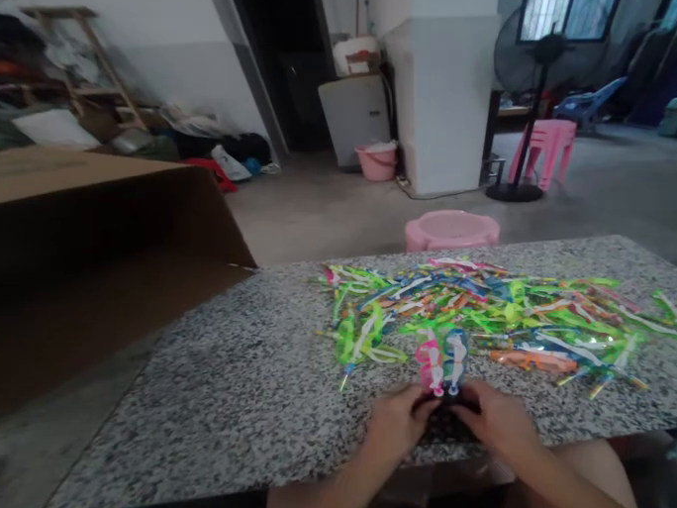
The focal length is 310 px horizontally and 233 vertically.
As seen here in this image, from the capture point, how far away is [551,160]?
2129 millimetres

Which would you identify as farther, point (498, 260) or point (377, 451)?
point (498, 260)

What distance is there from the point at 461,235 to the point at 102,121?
2.501 metres

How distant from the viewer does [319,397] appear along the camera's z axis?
1.541 ft

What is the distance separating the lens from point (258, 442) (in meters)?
0.426

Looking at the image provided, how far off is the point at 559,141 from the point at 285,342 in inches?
100.24

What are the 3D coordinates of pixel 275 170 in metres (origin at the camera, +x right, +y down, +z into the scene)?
(-0.600, -1.129, 3.673)

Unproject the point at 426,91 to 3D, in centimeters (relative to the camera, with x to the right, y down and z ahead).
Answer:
(53.4, -127.5, 196.5)

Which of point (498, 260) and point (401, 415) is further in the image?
point (498, 260)

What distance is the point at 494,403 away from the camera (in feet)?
0.997

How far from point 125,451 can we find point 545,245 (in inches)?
38.40

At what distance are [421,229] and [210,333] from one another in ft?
2.470

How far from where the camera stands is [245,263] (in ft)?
2.793

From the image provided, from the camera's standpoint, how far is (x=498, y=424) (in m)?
0.286

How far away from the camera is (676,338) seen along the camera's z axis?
0.408 m

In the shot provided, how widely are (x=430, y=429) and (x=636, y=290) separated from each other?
0.577 meters

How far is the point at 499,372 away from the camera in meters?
0.433

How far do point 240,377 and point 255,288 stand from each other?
0.973ft

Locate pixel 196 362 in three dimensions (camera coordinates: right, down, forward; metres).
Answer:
(-0.243, 0.255, 0.602)

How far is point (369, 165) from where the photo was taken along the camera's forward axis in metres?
2.830
